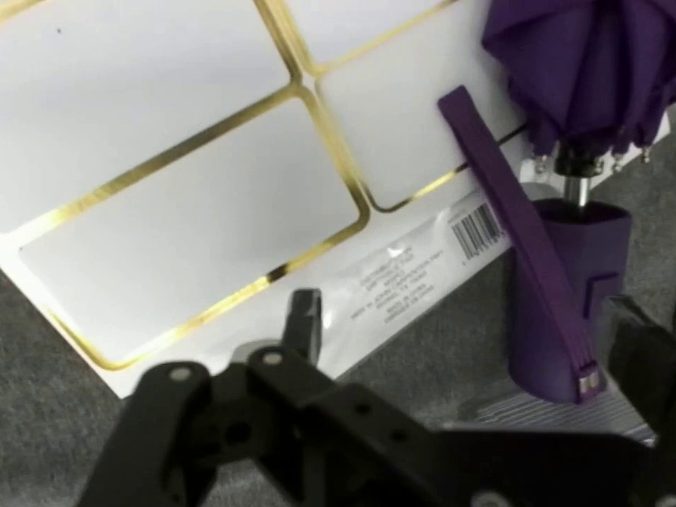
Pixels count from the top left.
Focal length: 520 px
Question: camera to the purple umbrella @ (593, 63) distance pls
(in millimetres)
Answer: ~145mm

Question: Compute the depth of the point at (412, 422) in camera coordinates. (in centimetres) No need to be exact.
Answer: ~9cm

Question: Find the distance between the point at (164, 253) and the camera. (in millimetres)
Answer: ~171mm

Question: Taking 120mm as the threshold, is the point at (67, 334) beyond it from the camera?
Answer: yes

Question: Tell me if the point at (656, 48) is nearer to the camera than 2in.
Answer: no

